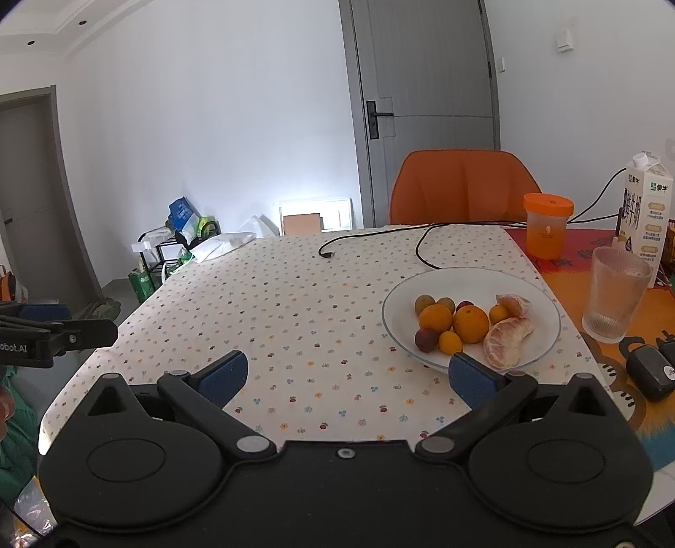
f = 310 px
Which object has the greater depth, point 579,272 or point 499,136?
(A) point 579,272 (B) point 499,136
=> B
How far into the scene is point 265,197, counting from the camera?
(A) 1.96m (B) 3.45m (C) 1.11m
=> A
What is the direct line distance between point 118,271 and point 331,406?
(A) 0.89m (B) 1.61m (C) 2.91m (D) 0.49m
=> C
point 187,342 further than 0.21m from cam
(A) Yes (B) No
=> A
